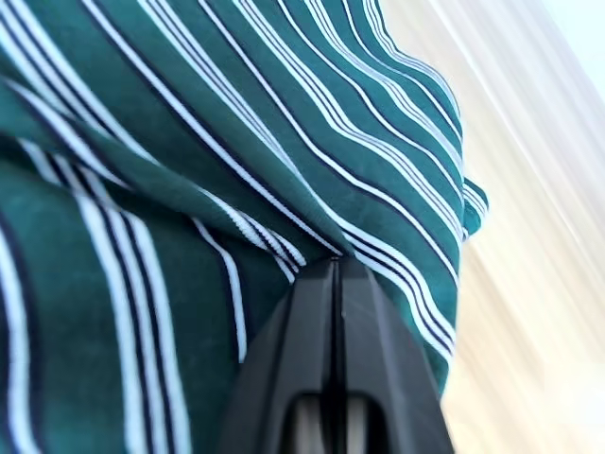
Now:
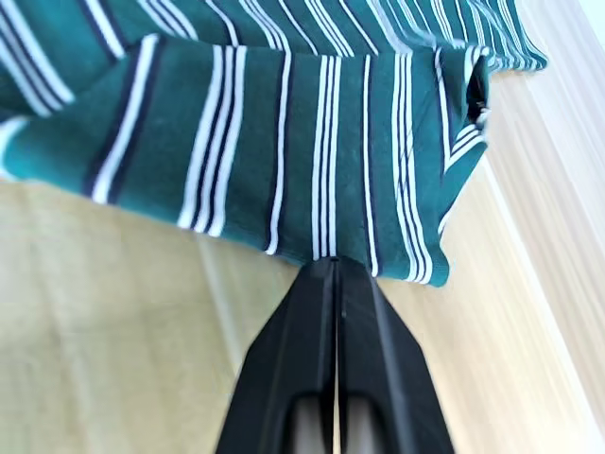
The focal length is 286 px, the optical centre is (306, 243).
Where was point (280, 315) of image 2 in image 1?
on the gripper
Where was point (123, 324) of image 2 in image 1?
out of view
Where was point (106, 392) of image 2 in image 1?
out of view
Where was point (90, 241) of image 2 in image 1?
out of view
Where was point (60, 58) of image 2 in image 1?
out of view
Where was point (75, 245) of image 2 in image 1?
out of view
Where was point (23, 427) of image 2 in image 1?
out of view
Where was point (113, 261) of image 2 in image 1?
out of view
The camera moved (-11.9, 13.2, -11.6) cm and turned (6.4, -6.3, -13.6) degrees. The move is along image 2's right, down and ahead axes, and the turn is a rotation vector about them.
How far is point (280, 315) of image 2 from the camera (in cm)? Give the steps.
Same point in image 1: it moves with the camera, so can't triangulate
Estimated depth ≈ 6.6 cm
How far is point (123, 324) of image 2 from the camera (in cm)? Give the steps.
Same point in image 1: out of view, so can't triangulate
Estimated depth ≈ 8.5 cm
